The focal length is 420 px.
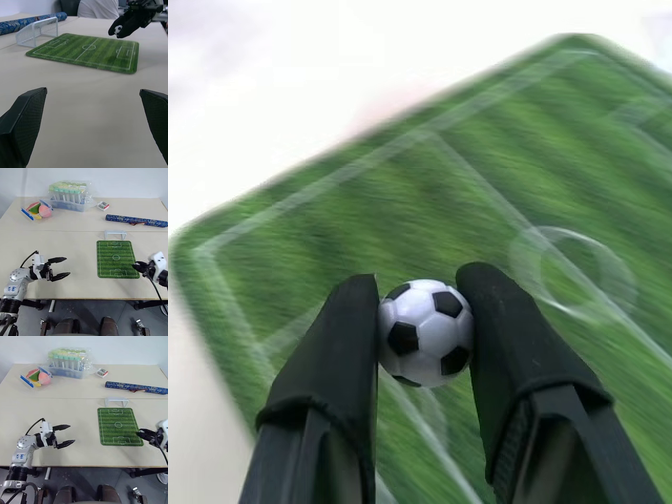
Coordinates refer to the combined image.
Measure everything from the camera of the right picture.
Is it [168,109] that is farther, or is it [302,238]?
[168,109]

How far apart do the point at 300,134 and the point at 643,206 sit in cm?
14.9

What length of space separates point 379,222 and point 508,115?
0.280ft

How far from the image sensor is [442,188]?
171mm

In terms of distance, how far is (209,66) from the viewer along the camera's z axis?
0.713 feet

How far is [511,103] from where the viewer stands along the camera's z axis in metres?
0.200

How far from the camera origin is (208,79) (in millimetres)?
212

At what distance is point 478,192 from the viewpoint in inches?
6.70

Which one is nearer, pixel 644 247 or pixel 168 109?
pixel 644 247

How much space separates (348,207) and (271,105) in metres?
0.080

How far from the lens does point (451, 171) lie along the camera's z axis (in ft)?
0.578

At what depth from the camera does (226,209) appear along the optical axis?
0.523ft

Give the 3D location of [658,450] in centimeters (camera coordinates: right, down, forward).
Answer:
(6.9, 5.7, 12.2)

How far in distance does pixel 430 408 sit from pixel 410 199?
0.081 metres

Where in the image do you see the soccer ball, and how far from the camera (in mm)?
(426, 331), 80 mm

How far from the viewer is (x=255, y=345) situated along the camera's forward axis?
132mm

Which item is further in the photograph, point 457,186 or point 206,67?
point 206,67

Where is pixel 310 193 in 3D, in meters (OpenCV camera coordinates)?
(-0.044, -0.024, 0.165)
